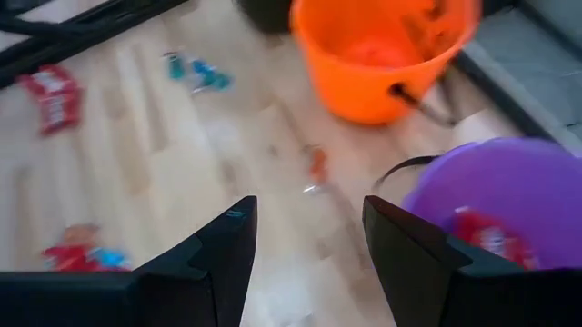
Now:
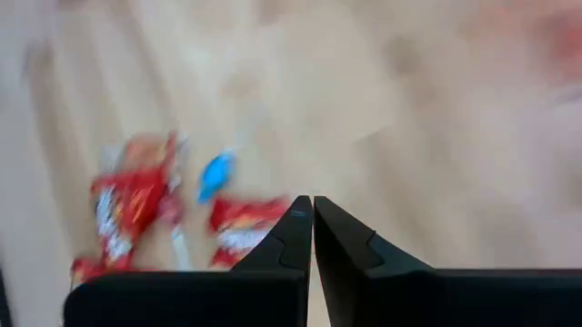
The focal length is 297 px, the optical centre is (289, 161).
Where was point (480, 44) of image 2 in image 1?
[272, 163]
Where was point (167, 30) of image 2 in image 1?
[101, 155]
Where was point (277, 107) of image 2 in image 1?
[157, 203]
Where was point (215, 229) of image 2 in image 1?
hidden
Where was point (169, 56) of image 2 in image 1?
[100, 172]
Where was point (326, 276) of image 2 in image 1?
on the gripper
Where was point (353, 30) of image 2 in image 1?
[204, 155]
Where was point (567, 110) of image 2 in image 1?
[313, 202]
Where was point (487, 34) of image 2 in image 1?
[276, 157]
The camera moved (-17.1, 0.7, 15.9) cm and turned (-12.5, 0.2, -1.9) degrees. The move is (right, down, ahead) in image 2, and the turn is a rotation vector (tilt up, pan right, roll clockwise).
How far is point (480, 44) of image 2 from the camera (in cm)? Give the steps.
In image 1: (272, 163)
Lens distortion: small
With the camera's turn undone = (272, 163) rotated by (12.5, -0.2, 1.9) degrees = (272, 97)
Parallax in x = 272 − 480 = -208 px
Pixels from centre = 272 − 289 = -17 px
Depth = (focal length × move right − pixels from centre × move ahead) / parallax = (297 × (-17.1) − (-17) × 15.9) / (-208) = (-5078.7 − (-270.3)) / (-208) = -4808.4 / (-208) = 23.1 cm
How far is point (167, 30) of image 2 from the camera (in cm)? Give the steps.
In image 1: (101, 155)
Lens distortion: small
With the camera's turn undone = (101, 155) rotated by (12.5, -0.2, 1.9) degrees = (95, 82)
Parallax in x = 95 − 167 = -72 px
Pixels from centre = 95 − 289 = -194 px
Depth = (focal length × move right − pixels from centre × move ahead) / parallax = (297 × (-17.1) − (-194) × 15.9) / (-72) = (-5078.7 − (-3084.6)) / (-72) = -1994.1 / (-72) = 27.7 cm
